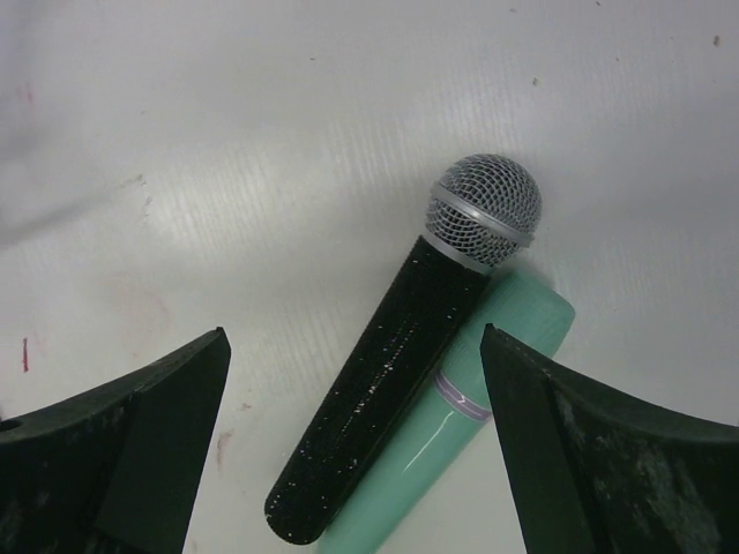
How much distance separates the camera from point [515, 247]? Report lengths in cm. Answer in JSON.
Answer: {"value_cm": 18.7}
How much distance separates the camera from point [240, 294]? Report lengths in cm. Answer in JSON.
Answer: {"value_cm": 25.8}
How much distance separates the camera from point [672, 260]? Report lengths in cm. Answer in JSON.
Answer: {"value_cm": 22.2}
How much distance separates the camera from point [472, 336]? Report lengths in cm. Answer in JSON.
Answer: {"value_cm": 21.1}
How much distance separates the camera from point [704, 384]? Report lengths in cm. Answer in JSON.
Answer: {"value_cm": 23.4}
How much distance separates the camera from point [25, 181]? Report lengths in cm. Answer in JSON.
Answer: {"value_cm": 26.0}
